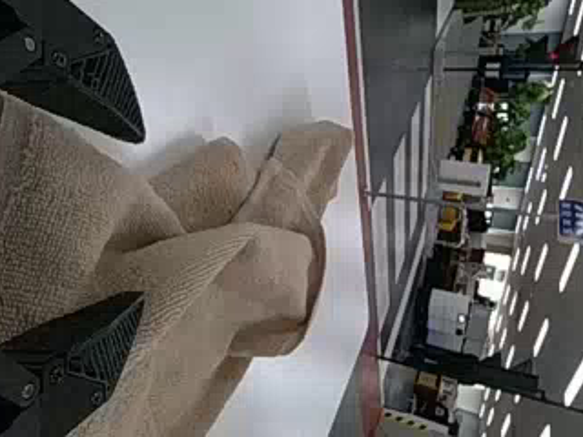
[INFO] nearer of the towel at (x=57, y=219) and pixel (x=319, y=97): the towel at (x=57, y=219)
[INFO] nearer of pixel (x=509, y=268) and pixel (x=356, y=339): pixel (x=356, y=339)
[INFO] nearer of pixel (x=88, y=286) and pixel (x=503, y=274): pixel (x=88, y=286)
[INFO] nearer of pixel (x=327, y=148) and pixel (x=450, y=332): pixel (x=327, y=148)
